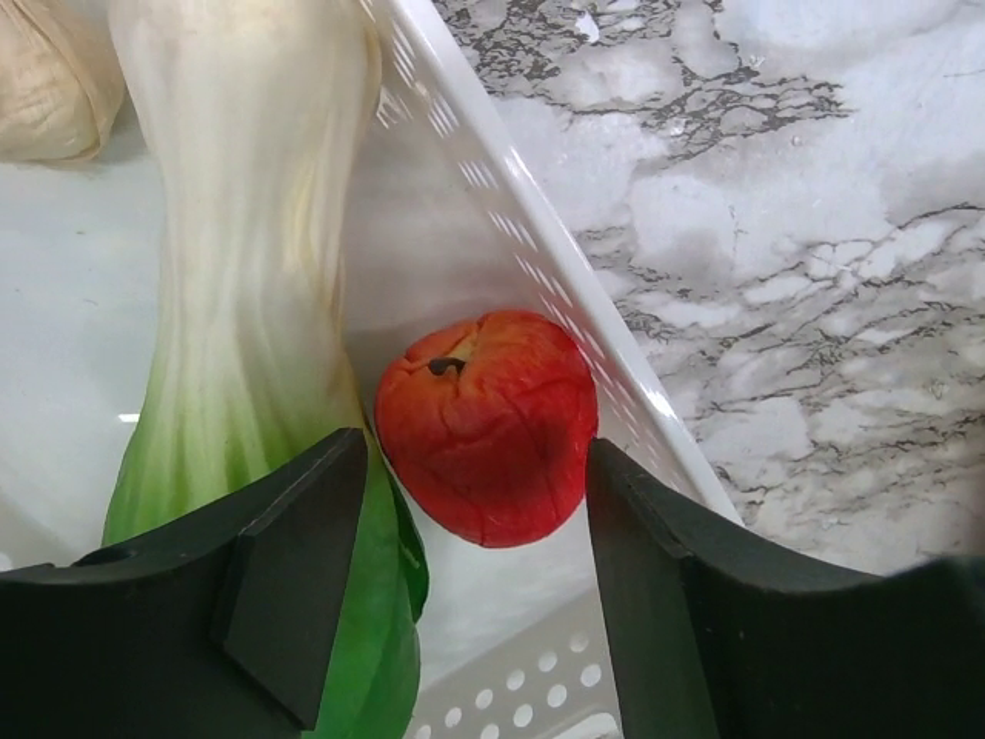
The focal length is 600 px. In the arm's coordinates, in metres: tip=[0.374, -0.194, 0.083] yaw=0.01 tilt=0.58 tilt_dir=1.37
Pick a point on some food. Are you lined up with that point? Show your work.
Food: at (487, 408)
Where the gripper would land: (468, 442)
Offset right in the image ≈ 0.005 m
Offset up in the image ≈ 0.008 m
Image right, in the arm's axes = (cos(yaw), sin(yaw)) = (cos(0.01), sin(0.01)) = (1.000, 0.010)
Image up, in the arm's axes = (-sin(yaw), cos(yaw)) = (-0.010, 1.000)
Move = offset right × image right + offset up × image up = 0.005 × (1.000, 0.010) + 0.008 × (-0.010, 1.000) = (0.005, 0.008) m
Goal = tip + move = (0.374, -0.194) + (0.005, 0.008) = (0.379, -0.186) m
Length of the move = √(0.005² + 0.008²) = 0.009 m
Lined up (within 0.02 m)? 0.009 < 0.02, so yes
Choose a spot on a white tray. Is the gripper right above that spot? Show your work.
White tray: at (453, 231)
Where the gripper would land: (468, 442)
Offset right in the image ≈ 0.001 m
Offset up in the image ≈ 0.048 m
Image right, in the arm's axes = (cos(yaw), sin(yaw)) = (cos(0.01), sin(0.01)) = (1.000, 0.010)
Image up, in the arm's axes = (-sin(yaw), cos(yaw)) = (-0.010, 1.000)
Move = offset right × image right + offset up × image up = 0.001 × (1.000, 0.010) + 0.048 × (-0.010, 1.000) = (0.001, 0.048) m
Goal = tip + move = (0.374, -0.194) + (0.001, 0.048) = (0.375, -0.146) m
Length of the move = √(0.001² + 0.048²) = 0.048 m
Lined up (within 0.02 m)? 0.048 ≥ 0.02, so no
